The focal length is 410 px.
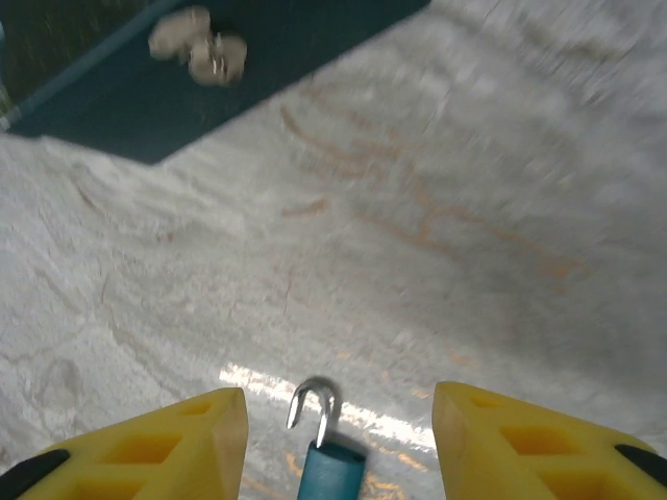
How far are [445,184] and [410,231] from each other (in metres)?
0.023

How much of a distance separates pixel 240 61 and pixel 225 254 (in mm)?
87

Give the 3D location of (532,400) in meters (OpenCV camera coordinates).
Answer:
(0.073, 0.056, 0.149)

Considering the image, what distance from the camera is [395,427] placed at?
16.6 centimetres

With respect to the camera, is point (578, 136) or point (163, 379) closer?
point (578, 136)

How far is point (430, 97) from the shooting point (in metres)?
0.165

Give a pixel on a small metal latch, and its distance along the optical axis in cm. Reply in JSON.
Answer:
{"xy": [198, 52], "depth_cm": 14.3}

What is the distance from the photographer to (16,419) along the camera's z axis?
24.6 centimetres

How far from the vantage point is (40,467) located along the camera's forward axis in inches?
2.39

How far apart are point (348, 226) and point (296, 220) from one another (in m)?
0.025

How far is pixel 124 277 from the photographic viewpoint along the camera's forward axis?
8.64 inches

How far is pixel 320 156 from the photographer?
18.1 centimetres

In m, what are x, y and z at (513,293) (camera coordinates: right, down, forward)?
(0.067, 0.016, 0.153)

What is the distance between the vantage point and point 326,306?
0.585 ft

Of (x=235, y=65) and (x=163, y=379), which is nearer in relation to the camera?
(x=235, y=65)

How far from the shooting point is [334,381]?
0.578 feet

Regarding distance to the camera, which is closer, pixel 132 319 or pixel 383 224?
pixel 383 224

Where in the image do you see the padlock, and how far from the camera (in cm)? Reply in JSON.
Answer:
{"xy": [329, 471], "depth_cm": 16.3}

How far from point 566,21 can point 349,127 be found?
90 millimetres
